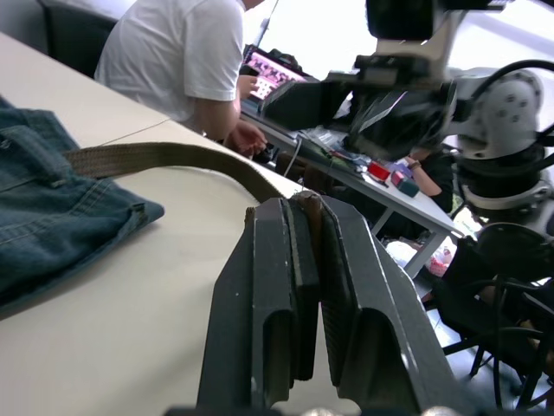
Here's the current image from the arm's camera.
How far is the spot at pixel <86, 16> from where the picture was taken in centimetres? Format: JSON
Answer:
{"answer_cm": 81.5}
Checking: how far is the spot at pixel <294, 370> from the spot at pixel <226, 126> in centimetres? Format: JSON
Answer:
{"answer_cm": 87.4}
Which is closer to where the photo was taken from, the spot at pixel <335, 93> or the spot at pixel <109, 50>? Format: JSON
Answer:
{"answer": "spot at pixel <335, 93>"}
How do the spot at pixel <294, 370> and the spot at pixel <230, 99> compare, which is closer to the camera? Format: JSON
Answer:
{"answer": "spot at pixel <294, 370>"}
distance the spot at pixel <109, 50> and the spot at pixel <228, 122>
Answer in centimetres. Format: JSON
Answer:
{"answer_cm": 34.4}
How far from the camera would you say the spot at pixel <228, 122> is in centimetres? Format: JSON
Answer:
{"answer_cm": 89.5}
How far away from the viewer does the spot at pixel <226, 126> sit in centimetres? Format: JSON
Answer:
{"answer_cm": 89.6}
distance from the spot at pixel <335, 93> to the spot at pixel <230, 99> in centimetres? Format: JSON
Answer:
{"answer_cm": 69.4}
